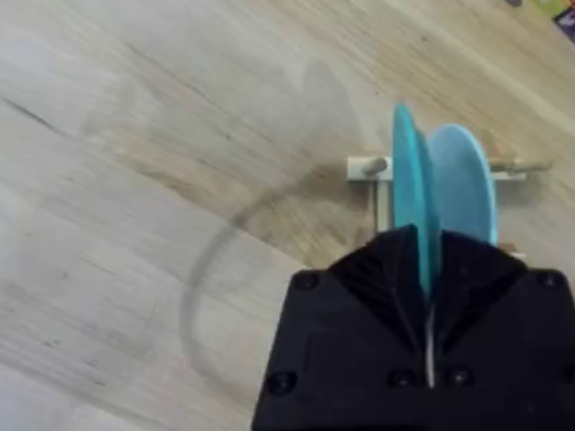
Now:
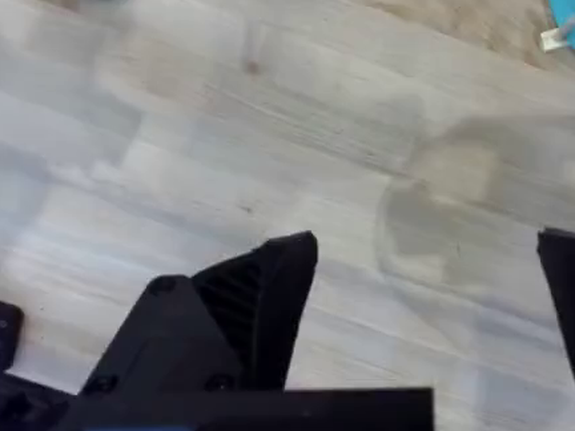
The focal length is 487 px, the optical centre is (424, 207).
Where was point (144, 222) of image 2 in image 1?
out of view
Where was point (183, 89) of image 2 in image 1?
out of view
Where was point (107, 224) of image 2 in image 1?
out of view
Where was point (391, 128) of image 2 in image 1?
[140, 349]
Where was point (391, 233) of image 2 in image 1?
out of view
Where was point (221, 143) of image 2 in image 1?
out of view
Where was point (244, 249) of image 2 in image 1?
out of view
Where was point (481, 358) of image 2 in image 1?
out of view
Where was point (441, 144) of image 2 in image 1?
[210, 381]
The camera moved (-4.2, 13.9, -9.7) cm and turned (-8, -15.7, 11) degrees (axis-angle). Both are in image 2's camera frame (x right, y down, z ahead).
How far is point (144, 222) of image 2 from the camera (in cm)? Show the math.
Same point in image 1: out of view, so can't triangulate
Depth ≈ 46.2 cm
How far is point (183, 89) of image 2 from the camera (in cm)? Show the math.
Same point in image 1: out of view, so can't triangulate
Depth ≈ 44.4 cm
